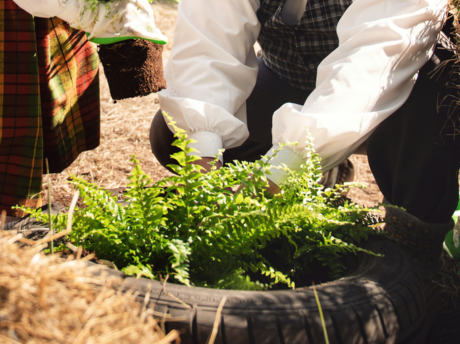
How wide do my fingers need to spread to hold the white fabric cuff seen at x=282, y=162? In m, please.

0.08 metres.

What's the distance from my viewpoint to the black trousers seen at x=390, y=149? In m, please.

1.98 metres.

